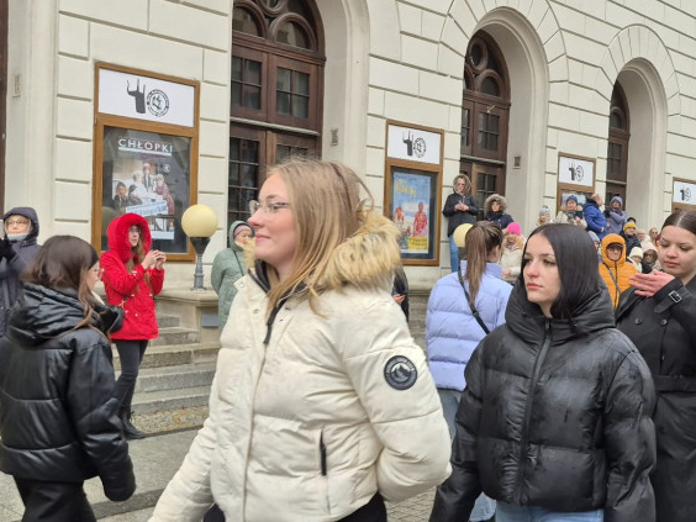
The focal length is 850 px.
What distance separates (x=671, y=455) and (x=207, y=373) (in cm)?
606

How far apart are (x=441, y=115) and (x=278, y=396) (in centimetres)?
1183

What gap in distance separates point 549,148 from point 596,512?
44.4 ft

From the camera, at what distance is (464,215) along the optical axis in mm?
13171

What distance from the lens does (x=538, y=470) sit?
2868 mm

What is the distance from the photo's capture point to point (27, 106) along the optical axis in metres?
9.04

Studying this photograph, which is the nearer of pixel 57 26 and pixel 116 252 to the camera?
pixel 116 252

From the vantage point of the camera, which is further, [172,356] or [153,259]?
[172,356]

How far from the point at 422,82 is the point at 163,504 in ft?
37.5

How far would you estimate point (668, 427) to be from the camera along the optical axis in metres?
3.56

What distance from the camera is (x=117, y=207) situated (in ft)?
31.5

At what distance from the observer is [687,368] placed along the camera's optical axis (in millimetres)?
3642

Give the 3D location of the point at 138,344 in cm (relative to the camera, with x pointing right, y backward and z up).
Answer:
(-183, -739, -74)

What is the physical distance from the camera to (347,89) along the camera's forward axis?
1250 cm

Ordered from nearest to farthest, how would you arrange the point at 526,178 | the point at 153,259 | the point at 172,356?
1. the point at 153,259
2. the point at 172,356
3. the point at 526,178

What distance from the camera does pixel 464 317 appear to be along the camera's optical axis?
5460mm

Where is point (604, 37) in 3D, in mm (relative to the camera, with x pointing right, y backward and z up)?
(5043, -16803, 4397)

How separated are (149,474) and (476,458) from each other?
148 inches

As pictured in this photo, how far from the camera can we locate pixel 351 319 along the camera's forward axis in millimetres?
2190

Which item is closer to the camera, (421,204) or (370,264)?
(370,264)

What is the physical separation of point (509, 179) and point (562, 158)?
3.66ft

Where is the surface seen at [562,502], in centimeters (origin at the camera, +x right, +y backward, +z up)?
(72, -283, -81)

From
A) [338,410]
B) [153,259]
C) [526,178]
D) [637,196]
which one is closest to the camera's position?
[338,410]
